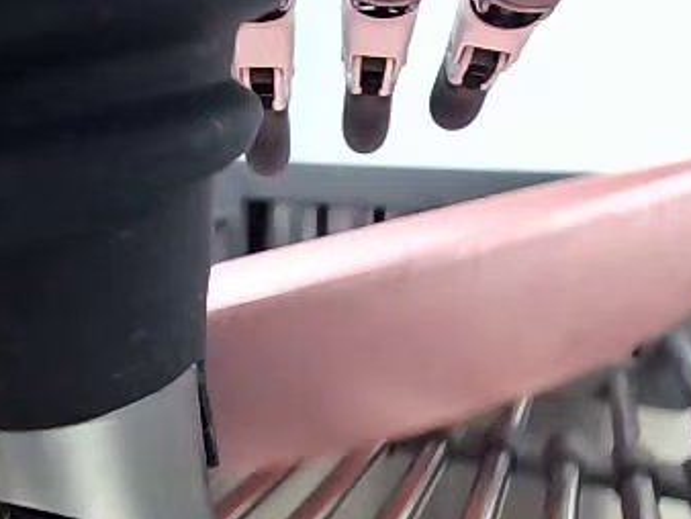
[request] Relative to the camera, is pixel <653, 41> farther off than pixel <491, 319>?
[reply] Yes.
[request] Distance between pixel <405, 423> and pixel <649, 229> please
[reply] 4.9 cm.
[request] Work out how far pixel <647, 203> is from the camera's viewpoint.
[reply] 9.7 cm.
[request] What is the depth value of pixel <354, 432>?
[reply] 10.0 cm.
[request] Work out how far pixel <383, 309> is from the camera's viewpoint.
[reply] 8.9 cm.
[request] distance from camera to pixel <649, 229>?
[reply] 9.8 cm.
[request] What's the distance between pixel <354, 432> and pixel <647, 203>?
[reply] 5.7 cm.
